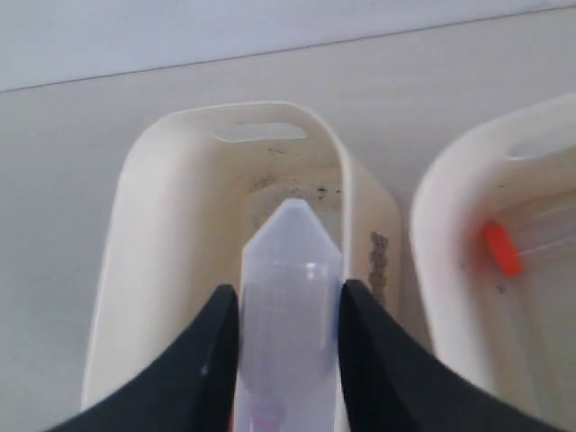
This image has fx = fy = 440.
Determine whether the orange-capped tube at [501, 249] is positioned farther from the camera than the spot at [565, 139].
Yes
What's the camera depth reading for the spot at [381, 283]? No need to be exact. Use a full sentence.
Seen from the camera, the spot at [381, 283] lies at a depth of 29 centimeters.
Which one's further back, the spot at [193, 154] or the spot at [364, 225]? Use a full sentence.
As for the spot at [193, 154] and the spot at [364, 225], the farther away is the spot at [193, 154].
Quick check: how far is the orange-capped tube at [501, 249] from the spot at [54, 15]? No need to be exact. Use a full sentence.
Between the orange-capped tube at [501, 249] and the spot at [54, 15], the distance is 54 centimeters.
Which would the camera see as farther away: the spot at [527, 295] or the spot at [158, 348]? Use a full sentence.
In terms of distance to the camera, between the spot at [527, 295] and the spot at [158, 348] the larger belongs to the spot at [158, 348].
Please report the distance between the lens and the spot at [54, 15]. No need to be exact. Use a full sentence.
The depth of the spot at [54, 15] is 53 centimeters.
